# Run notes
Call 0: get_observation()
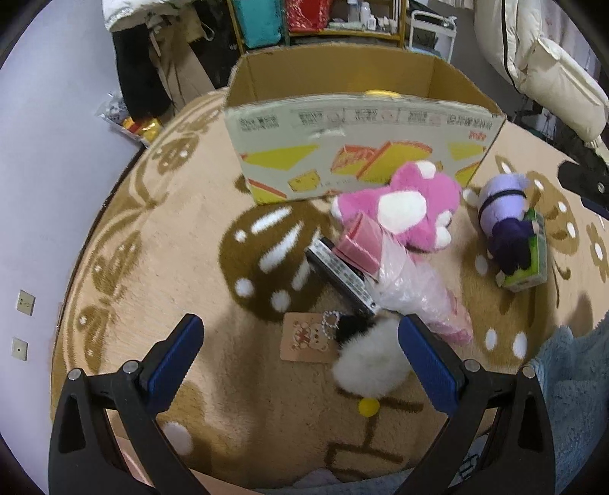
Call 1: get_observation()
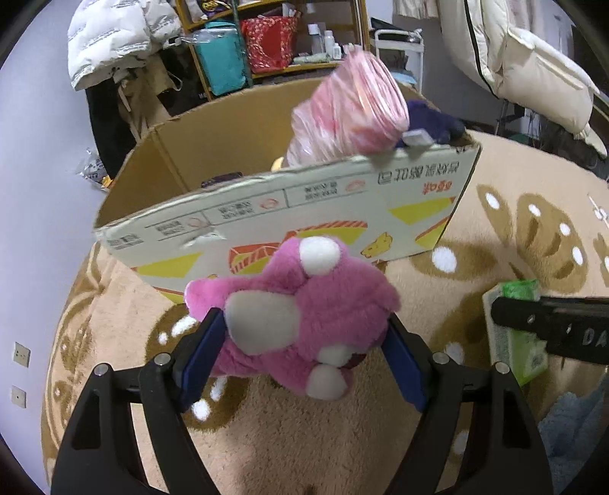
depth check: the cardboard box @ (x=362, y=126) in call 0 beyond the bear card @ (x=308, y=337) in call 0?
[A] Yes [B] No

B

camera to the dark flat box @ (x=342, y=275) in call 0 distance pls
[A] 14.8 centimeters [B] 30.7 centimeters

A

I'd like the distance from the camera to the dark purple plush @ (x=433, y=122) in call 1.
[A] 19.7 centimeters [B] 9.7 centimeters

B

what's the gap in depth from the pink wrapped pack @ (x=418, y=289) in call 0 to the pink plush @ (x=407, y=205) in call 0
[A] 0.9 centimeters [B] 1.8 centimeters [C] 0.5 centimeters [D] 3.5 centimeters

D

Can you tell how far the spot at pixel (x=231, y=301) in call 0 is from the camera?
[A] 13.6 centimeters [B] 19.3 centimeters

B

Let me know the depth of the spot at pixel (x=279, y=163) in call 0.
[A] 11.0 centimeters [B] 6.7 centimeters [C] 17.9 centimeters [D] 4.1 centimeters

C

